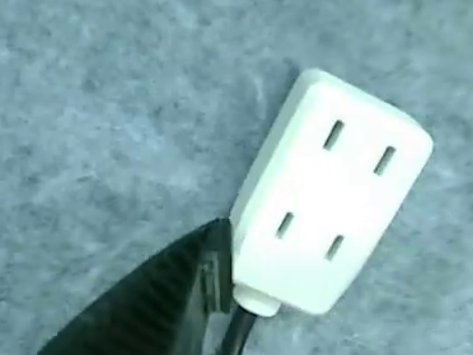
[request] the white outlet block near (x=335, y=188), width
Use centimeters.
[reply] The white outlet block near (x=335, y=188) is roughly 3.3 centimeters across.
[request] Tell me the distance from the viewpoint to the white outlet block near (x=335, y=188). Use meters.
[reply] The depth of the white outlet block near (x=335, y=188) is 0.119 meters.
